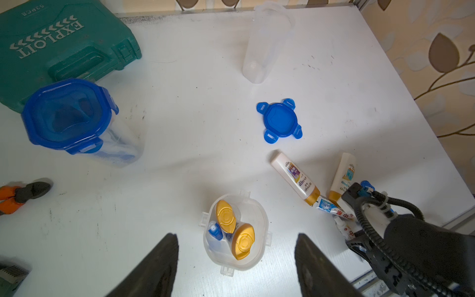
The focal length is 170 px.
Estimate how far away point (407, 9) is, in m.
0.54
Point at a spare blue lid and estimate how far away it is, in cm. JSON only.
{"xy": [279, 120], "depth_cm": 40.3}
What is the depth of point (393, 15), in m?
0.57
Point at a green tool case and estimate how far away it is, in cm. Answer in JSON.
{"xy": [59, 44], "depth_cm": 31.0}
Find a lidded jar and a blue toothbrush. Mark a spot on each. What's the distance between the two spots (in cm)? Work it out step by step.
Lidded jar: at (69, 113), depth ≈ 21.9 cm
Blue toothbrush: at (215, 230), depth ≈ 21.0 cm
Gap across the image ≈ 24.0 cm
Depth gap = 21.9 - 21.0 = 0.9 cm
Total distance = √(gap across the image² + depth gap²) = √(24.0² + 0.9²) = 24.0 cm
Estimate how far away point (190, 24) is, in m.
0.45
